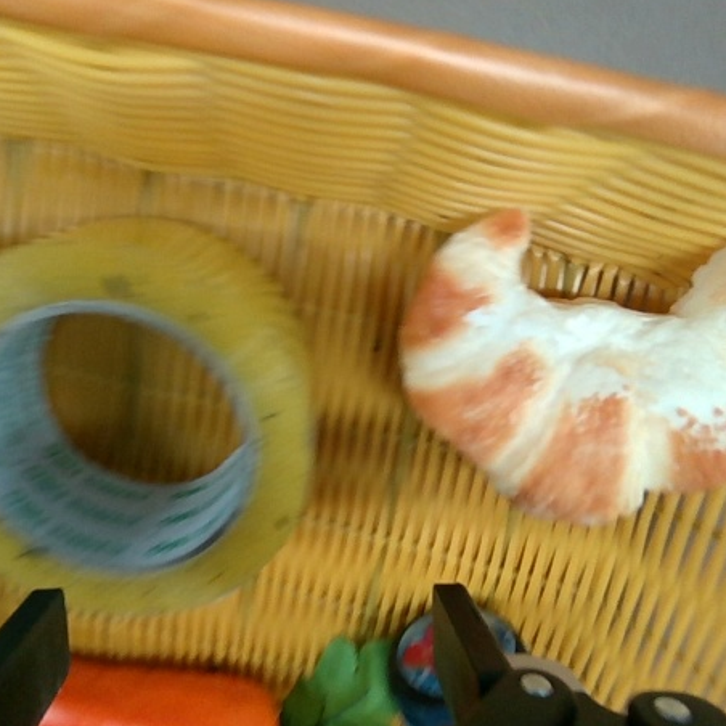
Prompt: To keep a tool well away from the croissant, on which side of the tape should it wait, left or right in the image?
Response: left

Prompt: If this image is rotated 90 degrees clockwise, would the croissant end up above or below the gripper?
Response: below

